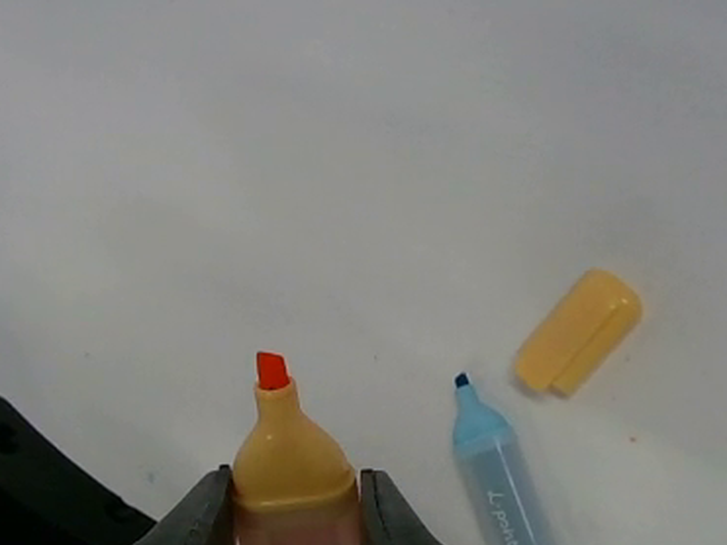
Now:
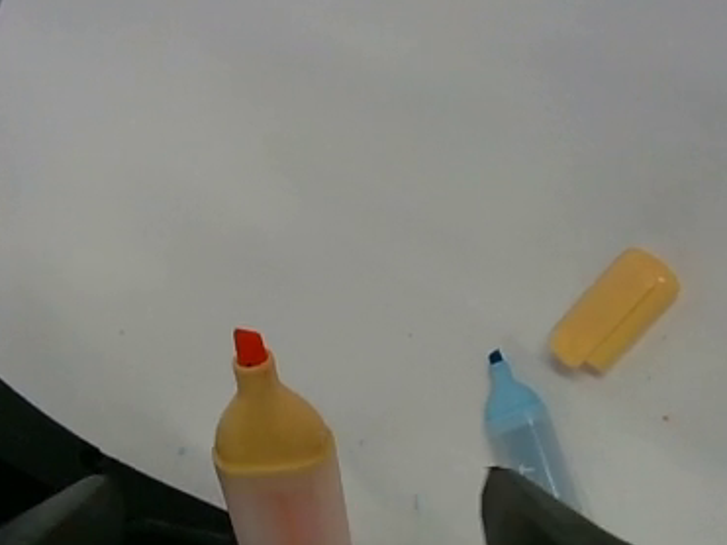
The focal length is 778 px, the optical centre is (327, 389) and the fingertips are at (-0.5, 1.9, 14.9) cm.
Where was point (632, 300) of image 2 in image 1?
[595, 322]
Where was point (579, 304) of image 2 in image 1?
[543, 327]
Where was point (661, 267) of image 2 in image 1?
[623, 288]
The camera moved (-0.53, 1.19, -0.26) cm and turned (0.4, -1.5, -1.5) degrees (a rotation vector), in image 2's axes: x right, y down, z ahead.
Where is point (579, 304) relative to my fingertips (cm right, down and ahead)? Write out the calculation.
In image 1: (543, 327)
Lens distortion: small
Without the rotation = (543, 327) rotated by (-0.4, 1.5, 1.5) degrees = (566, 338)
Parallax in y = 338 − 304 = 34 px
Pixels from centre = 338 − 389 = -51 px
Depth = (focal length × move down − pixels from centre × move ahead) ÷ parallax = (778 × 1.19 − (-51) × (-0.26)) ÷ 34 = (925.82 − 13.26) ÷ 34 = 912.56 ÷ 34 = 26.8 cm
Right of the camera = (x − centre x) × depth ÷ focal length = (579 − 327) × 26.8 ÷ 778 = 8.7 cm
Down from the camera = (y − centre y) × depth ÷ focal length = (304 − 389) × 26.8 ÷ 778 = -2.9 cm
From the fingertips = (right, down, depth) − fingertips = (8.7, -2.9, 26.8) − (-0.5, 1.9, 14.9) = (9.2, -4.8, 11.9) cm
Is that point where the fingertips would close? no
